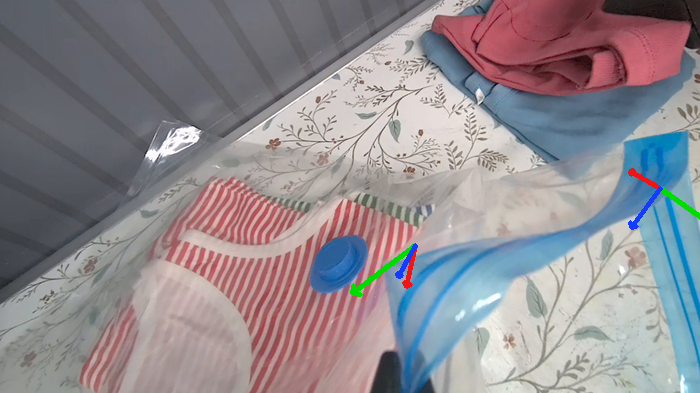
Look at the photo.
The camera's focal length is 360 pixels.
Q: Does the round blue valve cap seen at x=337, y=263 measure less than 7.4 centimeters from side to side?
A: Yep.
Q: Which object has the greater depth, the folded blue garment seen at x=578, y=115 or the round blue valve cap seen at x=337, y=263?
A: the folded blue garment
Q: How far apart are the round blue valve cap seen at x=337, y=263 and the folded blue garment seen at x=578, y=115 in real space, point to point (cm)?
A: approx 26.5 centimeters
